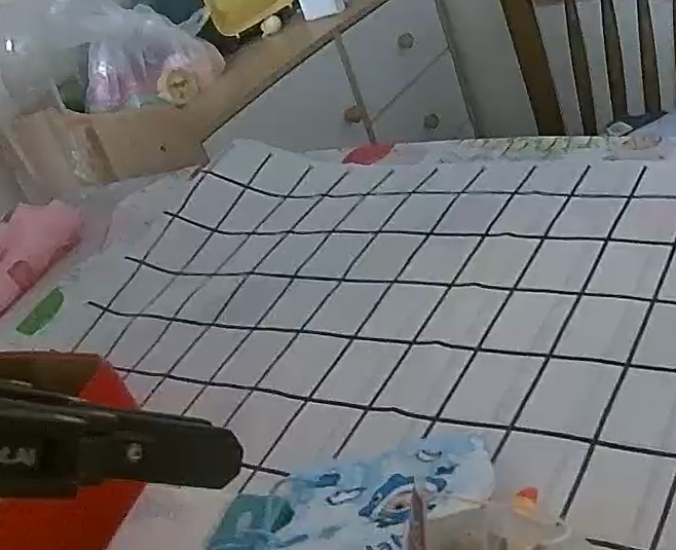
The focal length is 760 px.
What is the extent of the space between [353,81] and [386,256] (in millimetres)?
580

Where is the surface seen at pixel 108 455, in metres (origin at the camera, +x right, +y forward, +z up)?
(-0.054, 0.167, -0.039)

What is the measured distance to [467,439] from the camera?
313 mm

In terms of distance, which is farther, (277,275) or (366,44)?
(366,44)

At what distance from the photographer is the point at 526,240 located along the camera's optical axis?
433 millimetres

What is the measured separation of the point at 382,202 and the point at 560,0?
0.701m

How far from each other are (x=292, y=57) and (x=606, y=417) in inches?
27.75

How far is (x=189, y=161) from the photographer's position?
78.2 centimetres

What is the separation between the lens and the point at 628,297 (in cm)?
36.0

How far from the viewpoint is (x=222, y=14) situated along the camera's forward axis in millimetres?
1012

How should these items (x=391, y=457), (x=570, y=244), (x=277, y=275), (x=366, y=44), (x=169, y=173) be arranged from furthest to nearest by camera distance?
(x=366, y=44)
(x=169, y=173)
(x=277, y=275)
(x=570, y=244)
(x=391, y=457)

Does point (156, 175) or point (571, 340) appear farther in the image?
point (156, 175)

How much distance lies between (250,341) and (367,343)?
8.4 cm

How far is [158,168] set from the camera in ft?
2.630

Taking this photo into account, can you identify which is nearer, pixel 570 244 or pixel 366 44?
pixel 570 244

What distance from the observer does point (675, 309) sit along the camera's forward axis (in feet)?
1.113

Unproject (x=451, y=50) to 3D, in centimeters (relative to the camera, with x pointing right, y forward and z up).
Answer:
(17.2, 121.7, 37.2)

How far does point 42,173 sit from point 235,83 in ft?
0.849

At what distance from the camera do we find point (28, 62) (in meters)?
0.851

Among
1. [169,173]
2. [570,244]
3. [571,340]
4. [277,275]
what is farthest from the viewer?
[169,173]

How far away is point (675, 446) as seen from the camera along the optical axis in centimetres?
27.5

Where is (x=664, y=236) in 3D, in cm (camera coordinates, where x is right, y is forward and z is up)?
(17.4, 38.9, 2.5)

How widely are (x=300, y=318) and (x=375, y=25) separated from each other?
69.4 cm
